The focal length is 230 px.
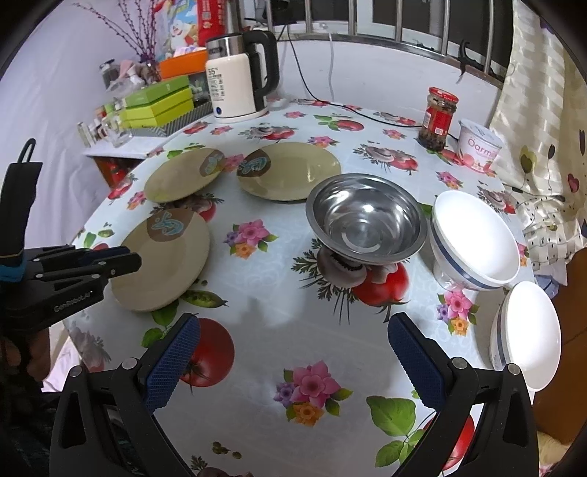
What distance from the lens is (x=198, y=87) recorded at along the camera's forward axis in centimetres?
57.3

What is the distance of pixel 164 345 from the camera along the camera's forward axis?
0.076 metres

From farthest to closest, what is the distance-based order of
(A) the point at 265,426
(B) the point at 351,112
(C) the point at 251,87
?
(B) the point at 351,112, (C) the point at 251,87, (A) the point at 265,426

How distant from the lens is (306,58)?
21.15 inches

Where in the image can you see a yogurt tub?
(479,145)

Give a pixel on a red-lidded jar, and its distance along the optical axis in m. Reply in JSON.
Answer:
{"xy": [438, 119], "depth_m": 0.322}

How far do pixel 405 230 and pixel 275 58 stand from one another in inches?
17.34

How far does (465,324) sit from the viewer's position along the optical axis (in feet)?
0.569

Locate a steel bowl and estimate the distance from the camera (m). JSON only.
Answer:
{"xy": [367, 220], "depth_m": 0.260}

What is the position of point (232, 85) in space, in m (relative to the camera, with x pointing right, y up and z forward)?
(-0.139, 0.377, 0.404)

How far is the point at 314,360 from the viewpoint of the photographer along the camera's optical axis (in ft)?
0.567

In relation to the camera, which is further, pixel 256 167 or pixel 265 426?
pixel 256 167

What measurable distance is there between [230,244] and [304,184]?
128 mm

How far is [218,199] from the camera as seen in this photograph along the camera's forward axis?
299 mm

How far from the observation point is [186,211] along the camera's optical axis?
0.270 metres

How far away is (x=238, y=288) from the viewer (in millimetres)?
217

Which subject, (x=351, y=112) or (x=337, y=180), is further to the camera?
(x=351, y=112)

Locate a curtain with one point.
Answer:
(543, 110)

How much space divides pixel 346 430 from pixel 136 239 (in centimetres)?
32.6

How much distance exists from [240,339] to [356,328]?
103mm

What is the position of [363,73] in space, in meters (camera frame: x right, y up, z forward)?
(0.216, 0.538, 0.510)
